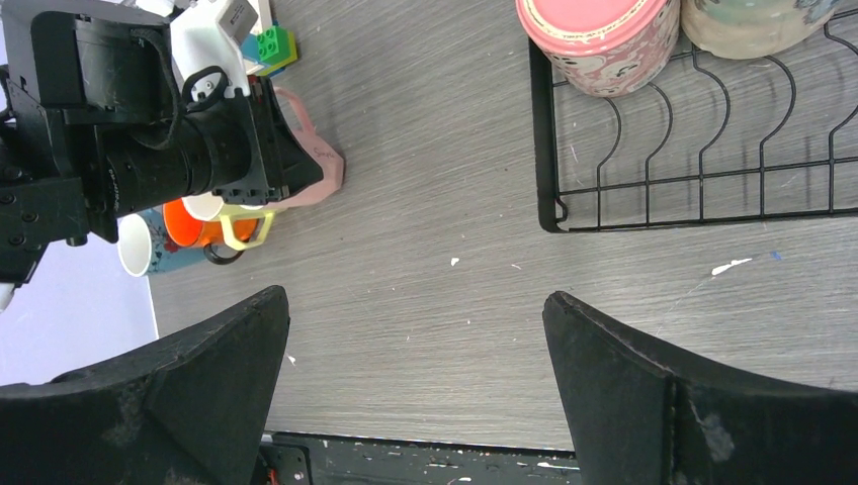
If you stood behind the camera looking the way it points, which hand would be on the side of the pink cup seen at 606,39: right or left?
right
Which of the image's two halves, left or right, should you print if you want the yellow mug seen at 206,207 out of the print?
right
Pulling a string tight with the yellow mug seen at 206,207 as the anchor and the pink cup as the far end, which way does it stretch in the image, left or right?
right
If the camera's near clipping plane were pushed steadily outward, which of the pink mug seen at 317,149 or the pink cup would get clipped first?
the pink cup
To touch the pink mug seen at 317,149, would the camera have to travel farther than the pink cup is from it?
yes
Is the pink mug seen at 317,149 in the direction the gripper goes when it moves right in the camera image?
no
